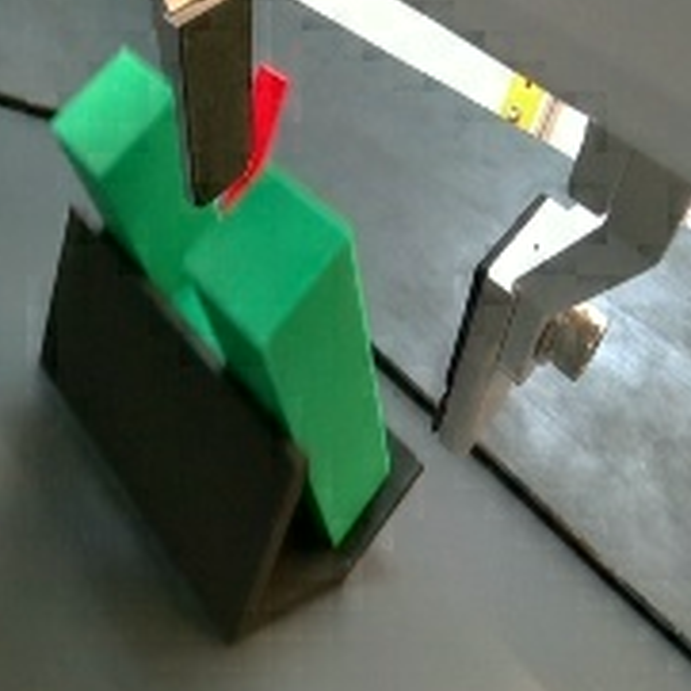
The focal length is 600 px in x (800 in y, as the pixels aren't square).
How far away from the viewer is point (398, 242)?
44.9cm

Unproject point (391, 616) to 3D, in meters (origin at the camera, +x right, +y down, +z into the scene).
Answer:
(0.016, 0.073, 0.213)

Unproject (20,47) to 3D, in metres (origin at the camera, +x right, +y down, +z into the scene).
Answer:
(-0.249, -0.172, 0.447)

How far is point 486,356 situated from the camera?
11.1cm

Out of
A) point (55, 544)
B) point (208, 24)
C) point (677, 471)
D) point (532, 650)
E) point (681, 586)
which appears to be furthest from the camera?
point (677, 471)

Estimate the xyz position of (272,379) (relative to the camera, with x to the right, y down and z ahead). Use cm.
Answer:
(-1.7, 0.6, 14.0)

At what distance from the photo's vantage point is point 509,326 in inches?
4.18

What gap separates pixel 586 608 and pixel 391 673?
0.146m

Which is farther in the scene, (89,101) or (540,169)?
(540,169)

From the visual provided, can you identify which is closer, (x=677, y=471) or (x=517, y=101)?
(x=677, y=471)

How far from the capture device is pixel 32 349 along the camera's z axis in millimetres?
223

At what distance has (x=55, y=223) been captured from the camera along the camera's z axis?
32.4 centimetres

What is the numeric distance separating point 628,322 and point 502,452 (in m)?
0.110

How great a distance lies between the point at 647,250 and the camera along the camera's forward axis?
0.293 ft

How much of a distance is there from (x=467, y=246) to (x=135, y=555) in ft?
1.062

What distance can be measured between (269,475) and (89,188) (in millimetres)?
90

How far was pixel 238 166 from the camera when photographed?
16.4 centimetres

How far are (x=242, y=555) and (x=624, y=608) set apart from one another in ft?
0.787

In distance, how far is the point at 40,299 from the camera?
0.834ft

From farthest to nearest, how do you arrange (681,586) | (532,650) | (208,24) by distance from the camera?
(681,586)
(532,650)
(208,24)

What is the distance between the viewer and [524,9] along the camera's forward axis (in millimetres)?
69

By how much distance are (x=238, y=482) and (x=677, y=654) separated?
0.260 metres

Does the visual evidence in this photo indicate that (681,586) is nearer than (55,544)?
No
